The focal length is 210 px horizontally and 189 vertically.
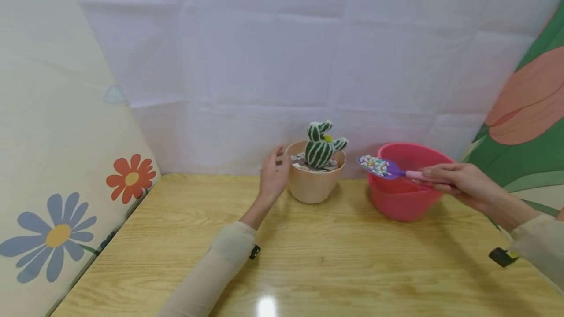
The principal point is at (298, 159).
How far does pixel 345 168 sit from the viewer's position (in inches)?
28.69

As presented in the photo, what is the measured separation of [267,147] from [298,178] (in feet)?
0.535

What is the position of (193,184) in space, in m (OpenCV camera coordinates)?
(-0.325, 0.087, 0.666)

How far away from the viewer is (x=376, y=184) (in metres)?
0.596

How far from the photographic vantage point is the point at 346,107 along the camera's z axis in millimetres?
603

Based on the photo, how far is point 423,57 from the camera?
525 mm

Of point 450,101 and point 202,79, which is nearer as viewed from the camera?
point 202,79

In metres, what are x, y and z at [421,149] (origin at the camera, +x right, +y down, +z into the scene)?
(0.347, -0.030, 0.603)

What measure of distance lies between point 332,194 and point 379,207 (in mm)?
143

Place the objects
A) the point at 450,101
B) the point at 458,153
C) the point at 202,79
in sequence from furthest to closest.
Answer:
the point at 458,153 → the point at 450,101 → the point at 202,79

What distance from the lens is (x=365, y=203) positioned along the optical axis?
2.179ft

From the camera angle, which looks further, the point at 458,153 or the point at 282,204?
the point at 458,153

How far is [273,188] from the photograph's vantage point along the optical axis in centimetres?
47.7

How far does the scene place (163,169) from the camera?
67.8 cm

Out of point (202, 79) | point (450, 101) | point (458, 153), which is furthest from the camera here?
point (458, 153)

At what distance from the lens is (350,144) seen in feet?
2.243

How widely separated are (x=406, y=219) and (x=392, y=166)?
8.42 inches

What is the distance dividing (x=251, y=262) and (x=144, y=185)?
1.365ft

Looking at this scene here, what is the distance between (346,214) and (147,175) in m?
0.595

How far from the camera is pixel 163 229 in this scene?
0.533 m

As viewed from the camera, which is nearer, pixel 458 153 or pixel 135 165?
pixel 135 165

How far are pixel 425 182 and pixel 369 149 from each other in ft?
0.820

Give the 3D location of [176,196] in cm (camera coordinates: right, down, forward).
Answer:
(-35.5, 12.2, 62.7)
